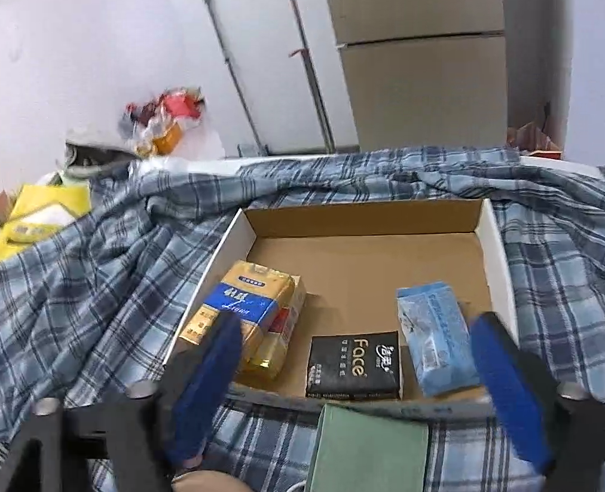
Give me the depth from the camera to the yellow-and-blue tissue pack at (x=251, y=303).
Approx. 0.275 meters
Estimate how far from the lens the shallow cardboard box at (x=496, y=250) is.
Approx. 0.254 meters
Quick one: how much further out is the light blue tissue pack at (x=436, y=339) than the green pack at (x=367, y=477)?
Approx. 0.045 meters
